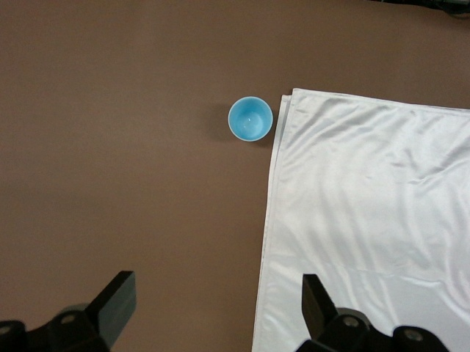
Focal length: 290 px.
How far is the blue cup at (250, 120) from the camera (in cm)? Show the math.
True size ≈ 8.7 cm
Edge pixels: (250, 97), (250, 141)
Size in pixels = 141 - 97 = 44 px
Depth = focal length · true size / size in pixels = 290 · 8.7 / 44 = 57.3 cm
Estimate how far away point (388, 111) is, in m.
0.56
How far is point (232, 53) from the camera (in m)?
0.56
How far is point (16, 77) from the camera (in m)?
0.58
